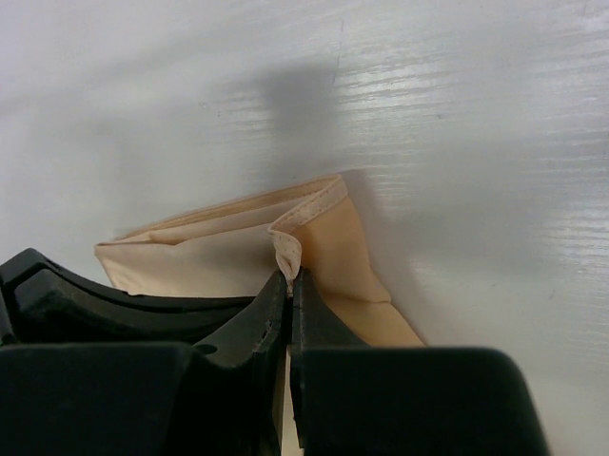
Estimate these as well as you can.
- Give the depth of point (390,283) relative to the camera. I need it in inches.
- roughly 6.8 inches
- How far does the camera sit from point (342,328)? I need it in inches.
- roughly 3.5 inches
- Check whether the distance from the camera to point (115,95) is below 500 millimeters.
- yes
